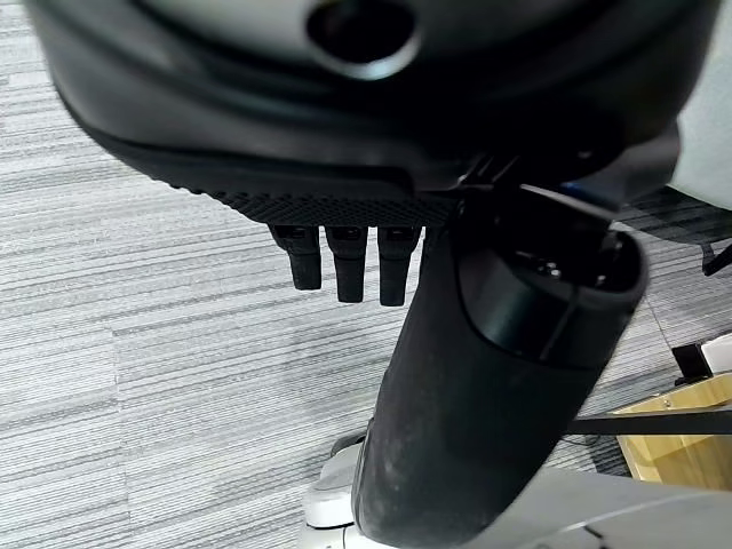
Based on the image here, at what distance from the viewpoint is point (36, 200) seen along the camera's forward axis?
58.7 cm

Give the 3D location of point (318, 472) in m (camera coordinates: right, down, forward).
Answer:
(-0.096, 0.282, 0.527)

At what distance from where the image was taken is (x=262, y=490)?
0.512 metres

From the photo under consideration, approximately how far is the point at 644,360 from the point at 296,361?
613 millimetres

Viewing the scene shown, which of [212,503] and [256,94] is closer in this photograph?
[256,94]

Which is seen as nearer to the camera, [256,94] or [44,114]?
[256,94]

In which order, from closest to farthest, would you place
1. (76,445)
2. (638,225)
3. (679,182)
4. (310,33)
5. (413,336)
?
(310,33) < (413,336) < (76,445) < (679,182) < (638,225)

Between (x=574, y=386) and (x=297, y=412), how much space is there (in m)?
0.552

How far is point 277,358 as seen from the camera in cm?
56.9

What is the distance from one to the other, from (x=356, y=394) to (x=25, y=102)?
0.813 m

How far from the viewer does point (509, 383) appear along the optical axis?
54 mm

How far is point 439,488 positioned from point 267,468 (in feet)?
1.762

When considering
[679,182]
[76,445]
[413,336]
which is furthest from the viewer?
[679,182]

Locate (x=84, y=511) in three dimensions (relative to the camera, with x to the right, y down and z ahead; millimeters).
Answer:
(-409, 310, 473)

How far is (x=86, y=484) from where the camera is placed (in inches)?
18.99

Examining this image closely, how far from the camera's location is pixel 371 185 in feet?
0.192

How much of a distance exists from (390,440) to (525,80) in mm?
69

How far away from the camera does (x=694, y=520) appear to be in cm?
8.4

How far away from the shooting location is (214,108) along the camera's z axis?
0.048 metres

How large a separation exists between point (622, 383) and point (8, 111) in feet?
3.984

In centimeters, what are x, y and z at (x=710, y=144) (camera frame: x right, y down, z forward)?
(47.8, -20.6, 50.3)

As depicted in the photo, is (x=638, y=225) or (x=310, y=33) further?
(x=638, y=225)

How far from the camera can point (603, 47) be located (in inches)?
1.64
